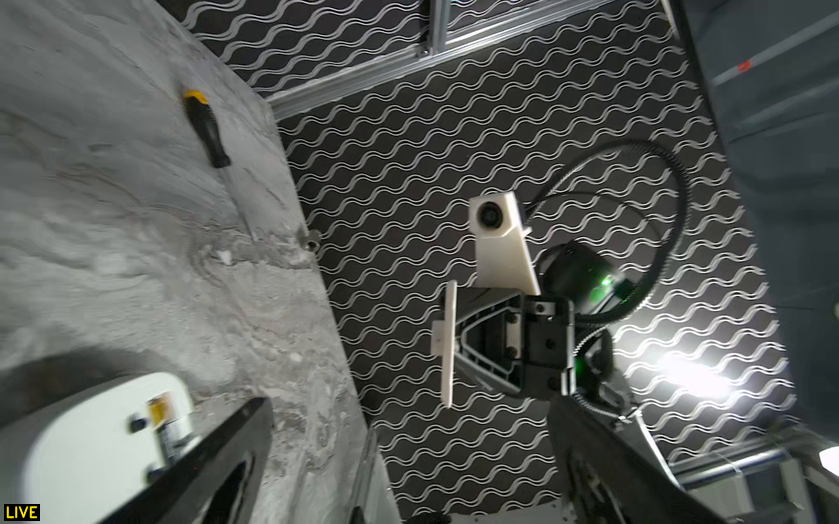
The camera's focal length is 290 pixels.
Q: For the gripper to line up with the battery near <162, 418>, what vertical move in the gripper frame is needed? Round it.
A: Approximately 0.09m down.
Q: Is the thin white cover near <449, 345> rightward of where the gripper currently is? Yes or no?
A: Yes.
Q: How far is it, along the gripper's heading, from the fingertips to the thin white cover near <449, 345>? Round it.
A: The thin white cover near <449, 345> is 0.06m ahead.
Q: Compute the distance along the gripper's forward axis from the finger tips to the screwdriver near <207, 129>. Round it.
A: Still 0.32m.
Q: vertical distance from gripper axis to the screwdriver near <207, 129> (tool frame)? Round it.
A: A correction of 0.05m up.
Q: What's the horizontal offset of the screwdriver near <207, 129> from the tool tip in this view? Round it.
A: Close to 0.25m to the left.
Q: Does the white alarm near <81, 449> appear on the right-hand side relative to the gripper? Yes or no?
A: No.
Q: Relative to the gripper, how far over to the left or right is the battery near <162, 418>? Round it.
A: Best guess: 0.16m to the left.
